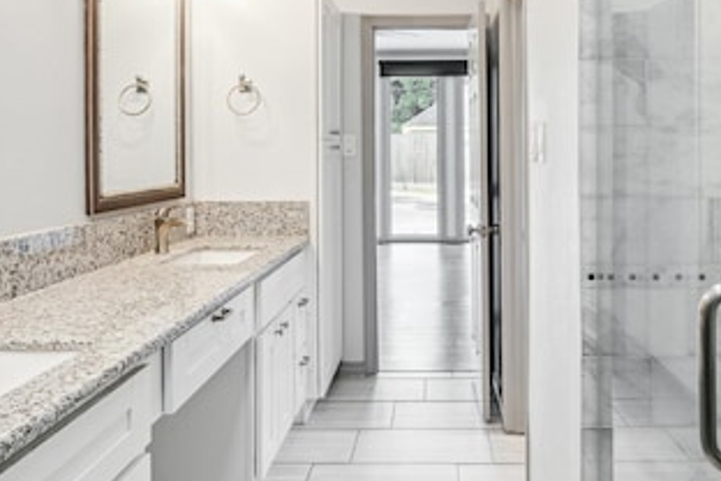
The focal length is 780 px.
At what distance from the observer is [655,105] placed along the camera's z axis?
1.37 m

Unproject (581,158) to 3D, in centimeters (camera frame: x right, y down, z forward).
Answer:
(49, -18, 167)

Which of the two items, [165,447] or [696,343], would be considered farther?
[165,447]

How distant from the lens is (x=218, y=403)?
8.89 ft

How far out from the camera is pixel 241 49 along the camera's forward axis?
362 centimetres

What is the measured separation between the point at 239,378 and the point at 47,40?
1234 mm

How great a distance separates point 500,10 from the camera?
3239 mm

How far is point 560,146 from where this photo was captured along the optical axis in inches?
76.9

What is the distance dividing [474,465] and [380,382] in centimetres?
120

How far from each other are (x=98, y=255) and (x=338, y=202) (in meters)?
1.63

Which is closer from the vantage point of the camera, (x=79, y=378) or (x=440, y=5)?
(x=79, y=378)

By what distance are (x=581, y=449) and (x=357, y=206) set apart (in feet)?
8.99

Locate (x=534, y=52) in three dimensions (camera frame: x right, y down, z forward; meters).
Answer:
(0.56, -0.60, 2.40)

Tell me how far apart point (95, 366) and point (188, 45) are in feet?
7.98

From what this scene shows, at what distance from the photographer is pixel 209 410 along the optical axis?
2.71m

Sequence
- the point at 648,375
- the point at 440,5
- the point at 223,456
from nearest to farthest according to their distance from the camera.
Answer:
the point at 648,375 → the point at 223,456 → the point at 440,5

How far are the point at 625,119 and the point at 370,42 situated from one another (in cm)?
292

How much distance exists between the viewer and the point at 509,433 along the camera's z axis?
3494mm

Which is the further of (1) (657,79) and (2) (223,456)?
(2) (223,456)

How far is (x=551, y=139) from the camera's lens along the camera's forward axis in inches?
83.4

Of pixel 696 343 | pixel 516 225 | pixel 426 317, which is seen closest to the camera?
pixel 696 343

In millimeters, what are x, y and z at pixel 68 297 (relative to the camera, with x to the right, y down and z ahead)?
(-785, 145, 2214)

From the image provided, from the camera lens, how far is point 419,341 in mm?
5191
